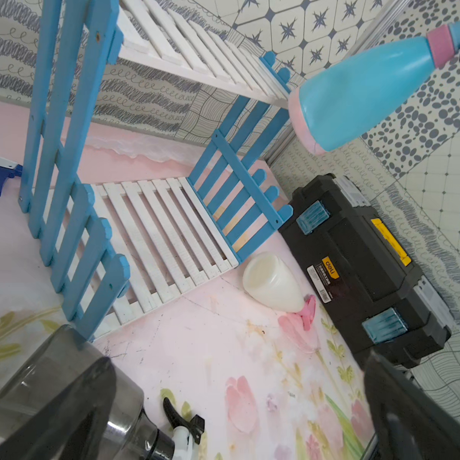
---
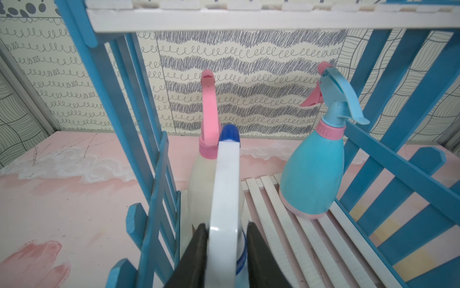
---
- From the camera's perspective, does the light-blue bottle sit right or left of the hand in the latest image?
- Right
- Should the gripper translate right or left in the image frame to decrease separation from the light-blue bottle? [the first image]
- Right
